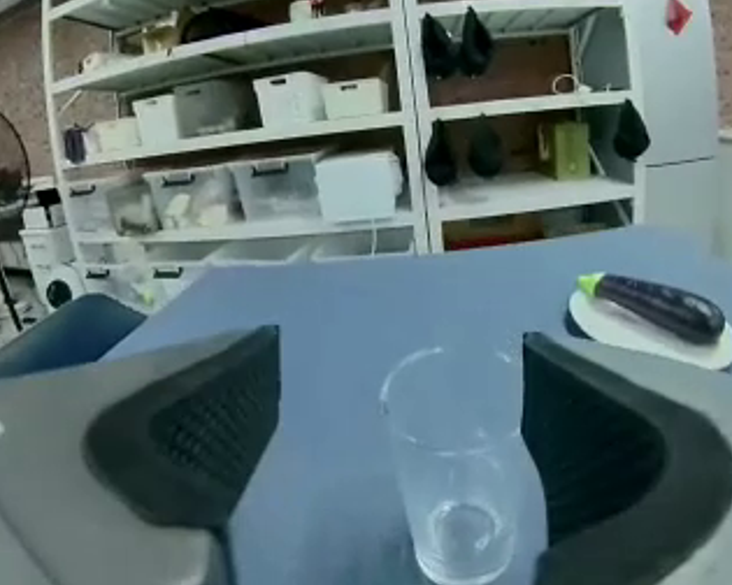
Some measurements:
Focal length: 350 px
viewer distance to point <91, 312>: 46.3 centimetres
the plate distance to camera: 27.7 centimetres
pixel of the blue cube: can't see any blue cube
